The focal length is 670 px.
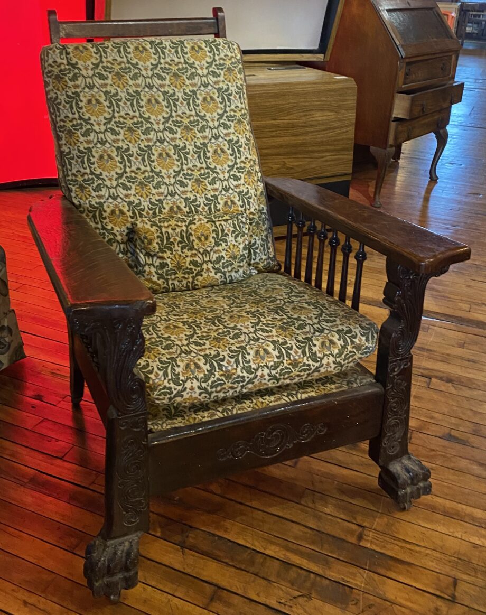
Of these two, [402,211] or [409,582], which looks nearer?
[409,582]

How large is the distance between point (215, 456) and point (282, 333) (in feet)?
0.93

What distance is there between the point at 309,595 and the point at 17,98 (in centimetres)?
297

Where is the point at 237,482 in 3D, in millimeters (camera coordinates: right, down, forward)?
(-12, 433, 1668)

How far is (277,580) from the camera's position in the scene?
54.7 inches

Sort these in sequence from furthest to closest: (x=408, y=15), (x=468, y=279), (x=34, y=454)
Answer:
1. (x=408, y=15)
2. (x=468, y=279)
3. (x=34, y=454)

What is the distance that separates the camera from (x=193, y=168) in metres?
1.68

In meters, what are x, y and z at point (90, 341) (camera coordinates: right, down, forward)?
(-0.31, 0.07, 1.38)

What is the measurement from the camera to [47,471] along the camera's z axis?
1689 mm

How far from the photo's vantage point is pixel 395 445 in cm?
155

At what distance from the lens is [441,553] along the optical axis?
1.46 meters

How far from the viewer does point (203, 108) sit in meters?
1.70

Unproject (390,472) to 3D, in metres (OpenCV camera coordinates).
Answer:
(0.34, 0.38, 1.57)

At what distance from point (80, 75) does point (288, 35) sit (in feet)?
6.87

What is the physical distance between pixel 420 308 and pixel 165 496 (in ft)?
2.47

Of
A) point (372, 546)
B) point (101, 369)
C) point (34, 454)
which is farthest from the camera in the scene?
point (34, 454)

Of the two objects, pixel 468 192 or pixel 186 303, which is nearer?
pixel 186 303

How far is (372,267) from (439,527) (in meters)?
1.54

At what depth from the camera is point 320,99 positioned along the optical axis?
3.02 m

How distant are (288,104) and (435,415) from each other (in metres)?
1.61

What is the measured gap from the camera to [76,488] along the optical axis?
1632mm

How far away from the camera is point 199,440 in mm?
1323
